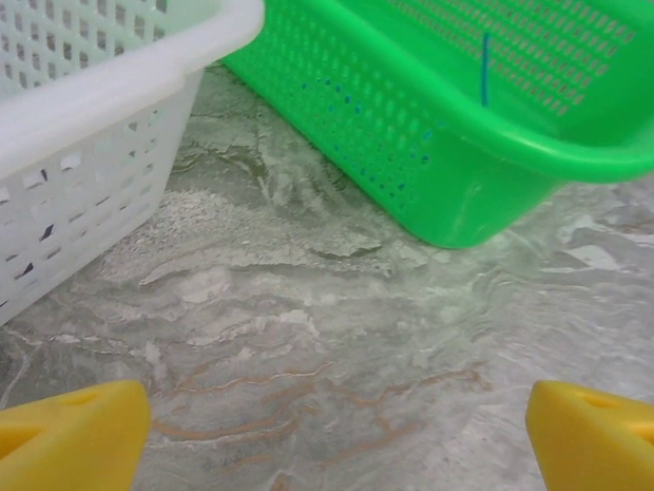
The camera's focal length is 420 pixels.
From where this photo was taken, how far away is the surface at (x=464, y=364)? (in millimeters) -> Estimated at 189 mm.
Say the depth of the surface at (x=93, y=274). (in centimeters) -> It's 17.8 cm away.
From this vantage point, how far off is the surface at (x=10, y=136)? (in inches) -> It's 3.0 in away.
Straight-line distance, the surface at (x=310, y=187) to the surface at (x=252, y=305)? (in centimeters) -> Estimated: 8.5 cm.
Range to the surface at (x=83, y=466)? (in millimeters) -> 73 mm from the camera.
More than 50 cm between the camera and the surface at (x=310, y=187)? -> No.
